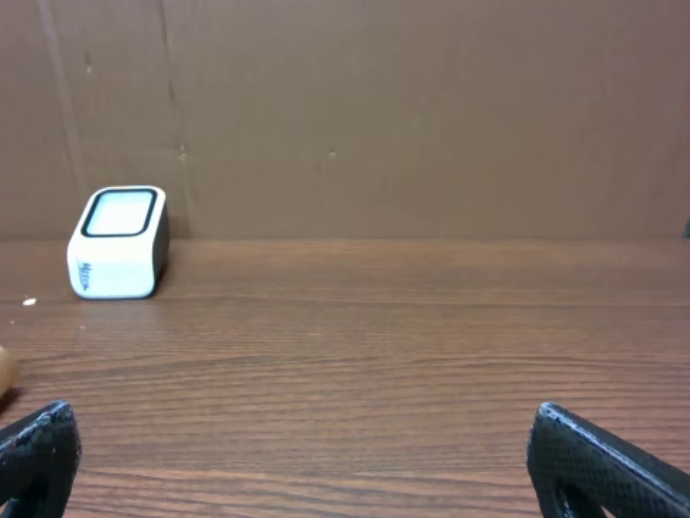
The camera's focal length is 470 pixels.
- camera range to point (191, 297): 49 cm
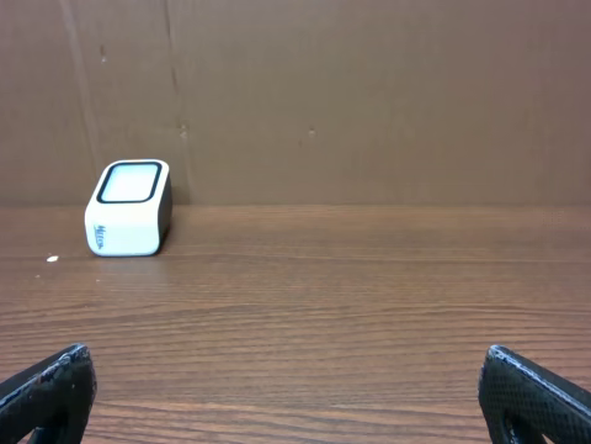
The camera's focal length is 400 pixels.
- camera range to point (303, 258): 49 cm
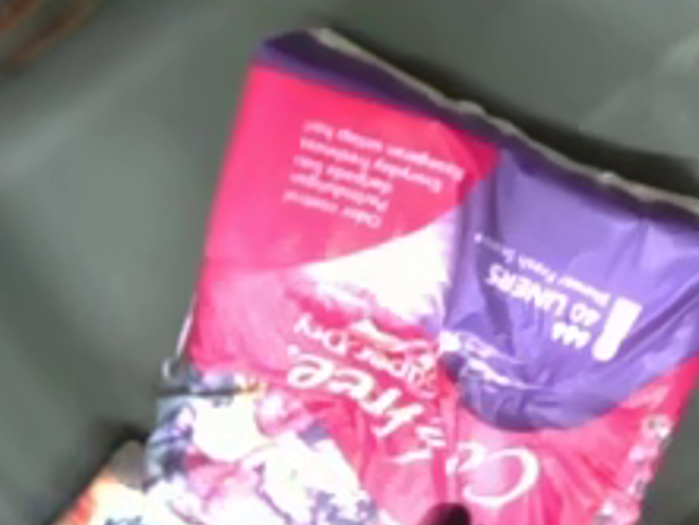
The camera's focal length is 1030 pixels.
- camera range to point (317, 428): 26 cm
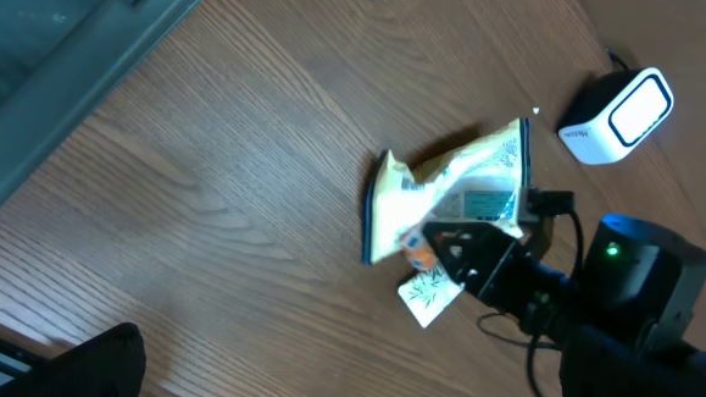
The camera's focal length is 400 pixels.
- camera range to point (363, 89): 45 cm
